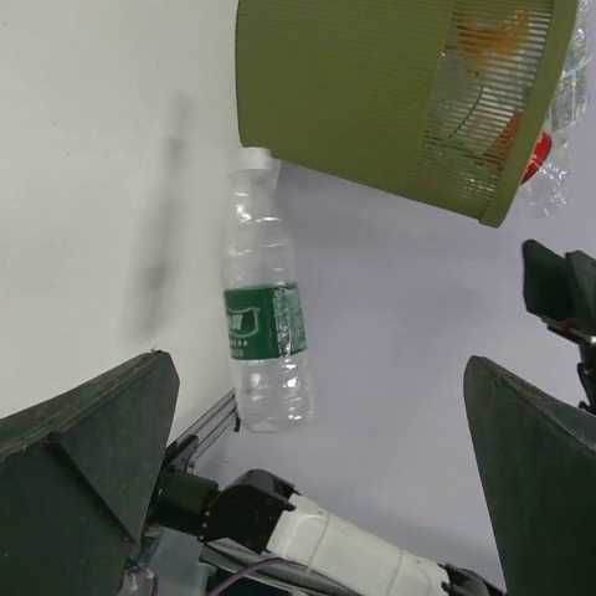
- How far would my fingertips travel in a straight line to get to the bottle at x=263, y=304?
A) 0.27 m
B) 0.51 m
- A)
